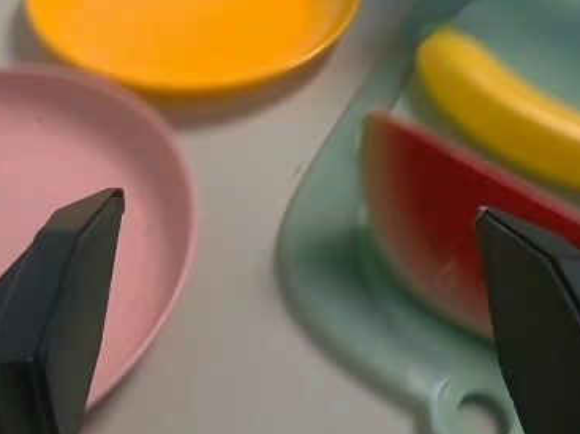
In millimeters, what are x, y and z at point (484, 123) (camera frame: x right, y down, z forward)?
(85, -41, 280)

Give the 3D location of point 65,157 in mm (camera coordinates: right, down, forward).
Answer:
(-102, -27, 276)

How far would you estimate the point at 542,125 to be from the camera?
266mm

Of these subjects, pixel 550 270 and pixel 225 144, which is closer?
pixel 550 270

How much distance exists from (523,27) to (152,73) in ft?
0.673

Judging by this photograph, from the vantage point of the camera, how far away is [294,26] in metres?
0.341

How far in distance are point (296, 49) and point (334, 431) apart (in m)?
0.197

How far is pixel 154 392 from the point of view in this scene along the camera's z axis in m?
0.220

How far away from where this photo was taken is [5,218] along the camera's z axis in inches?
10.10

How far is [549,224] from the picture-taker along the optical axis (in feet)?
0.652

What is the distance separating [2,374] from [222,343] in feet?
0.516

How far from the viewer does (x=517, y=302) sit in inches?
4.38

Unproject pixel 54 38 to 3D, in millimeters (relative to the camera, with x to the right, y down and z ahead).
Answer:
(-122, -93, 313)

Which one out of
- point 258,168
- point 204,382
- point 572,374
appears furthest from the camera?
point 258,168

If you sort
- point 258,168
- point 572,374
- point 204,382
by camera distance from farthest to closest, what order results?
point 258,168 → point 204,382 → point 572,374

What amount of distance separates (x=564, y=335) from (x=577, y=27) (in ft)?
1.010

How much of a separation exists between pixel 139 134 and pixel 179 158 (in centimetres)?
2.9

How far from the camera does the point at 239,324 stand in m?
0.236

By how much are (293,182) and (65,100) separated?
0.113 m

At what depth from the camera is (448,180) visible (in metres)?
0.208

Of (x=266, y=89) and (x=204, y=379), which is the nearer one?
(x=204, y=379)

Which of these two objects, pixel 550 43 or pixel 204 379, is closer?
pixel 204 379

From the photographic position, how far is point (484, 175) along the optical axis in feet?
0.666
